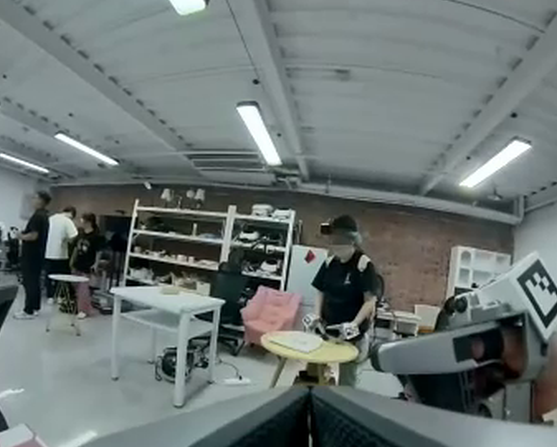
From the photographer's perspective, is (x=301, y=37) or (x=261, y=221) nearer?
(x=301, y=37)

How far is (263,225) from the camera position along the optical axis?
13.267ft

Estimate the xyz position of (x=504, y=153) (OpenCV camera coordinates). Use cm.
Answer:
(213.4, -76.8, 187.0)

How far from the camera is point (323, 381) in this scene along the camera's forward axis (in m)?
1.291

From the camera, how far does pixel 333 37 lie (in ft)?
5.715

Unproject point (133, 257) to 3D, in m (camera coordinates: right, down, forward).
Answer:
(-2.758, 0.568, 4.391)

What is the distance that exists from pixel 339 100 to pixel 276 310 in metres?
2.624

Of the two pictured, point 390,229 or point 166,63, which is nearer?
point 166,63

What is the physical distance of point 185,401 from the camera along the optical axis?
5.289 ft

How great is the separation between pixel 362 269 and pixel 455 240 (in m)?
3.138

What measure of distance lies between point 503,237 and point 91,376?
5.957 m

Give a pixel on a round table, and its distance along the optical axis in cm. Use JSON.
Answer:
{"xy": [313, 348], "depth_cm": 124.8}

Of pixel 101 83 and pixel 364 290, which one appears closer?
pixel 364 290

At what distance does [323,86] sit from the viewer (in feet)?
7.670

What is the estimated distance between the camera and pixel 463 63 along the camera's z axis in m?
1.568

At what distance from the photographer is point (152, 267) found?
4.309 metres

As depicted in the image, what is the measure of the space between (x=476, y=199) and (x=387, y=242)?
178.4cm

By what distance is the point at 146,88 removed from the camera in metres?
2.675
